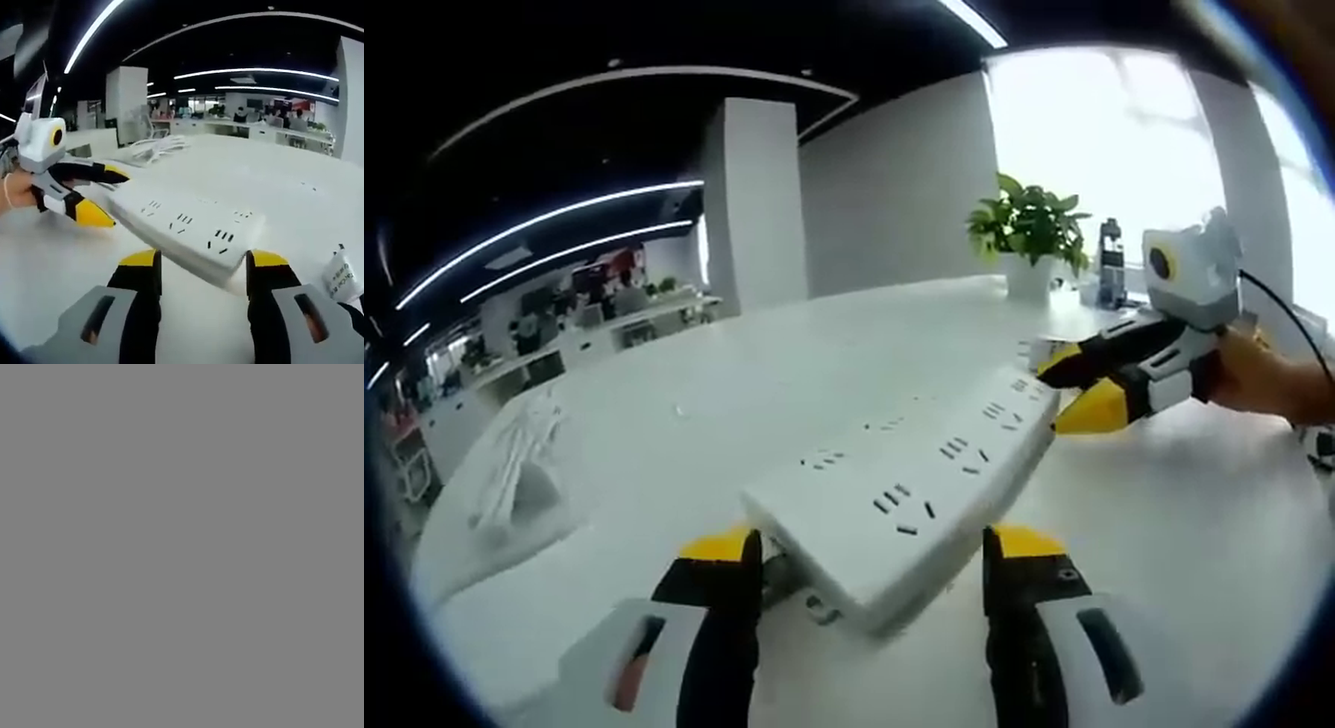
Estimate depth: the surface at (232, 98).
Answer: Looks like 4.32 meters.
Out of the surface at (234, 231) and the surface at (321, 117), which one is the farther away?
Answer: My answer is the surface at (321, 117).
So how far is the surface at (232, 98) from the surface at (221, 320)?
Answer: Approximately 5.21 meters.
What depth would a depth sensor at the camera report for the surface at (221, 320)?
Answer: Roughly 0.08 meters from the viewpoint.
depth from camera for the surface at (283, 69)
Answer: Looks like 2.85 meters.
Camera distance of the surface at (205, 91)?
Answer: Approximately 4.50 meters.
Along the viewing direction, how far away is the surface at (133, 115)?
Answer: Somewhere near 4.19 meters.
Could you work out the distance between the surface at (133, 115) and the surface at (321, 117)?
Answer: Around 5.45 meters, point to point.
